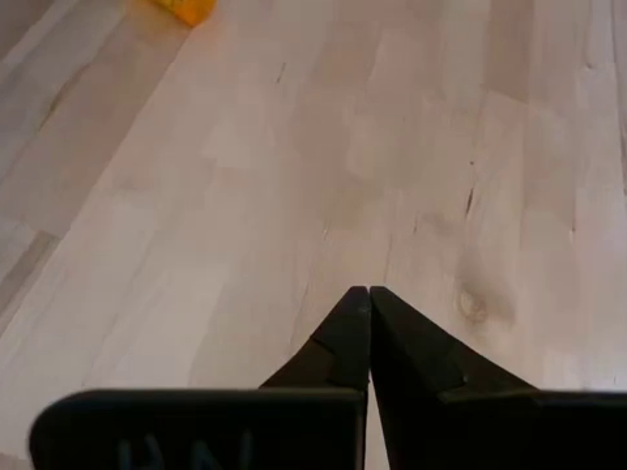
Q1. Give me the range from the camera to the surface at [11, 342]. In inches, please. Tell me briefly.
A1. From where the picture was taken, the surface at [11, 342] is about 8.5 inches away.

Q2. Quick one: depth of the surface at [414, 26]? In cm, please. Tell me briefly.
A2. The camera sees the surface at [414, 26] at a depth of 37.8 centimeters.

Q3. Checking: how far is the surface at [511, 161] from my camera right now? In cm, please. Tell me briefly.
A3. The z-distance from the camera to the surface at [511, 161] is 33.3 centimeters.

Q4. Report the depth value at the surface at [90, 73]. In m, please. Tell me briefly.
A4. The distance between the lens and the surface at [90, 73] is 0.288 meters.

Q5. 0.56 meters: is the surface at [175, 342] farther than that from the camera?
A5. no

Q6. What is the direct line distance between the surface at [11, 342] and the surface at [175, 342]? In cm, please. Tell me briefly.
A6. Taking depth into account, the surface at [11, 342] and the surface at [175, 342] are 7.9 centimeters apart.

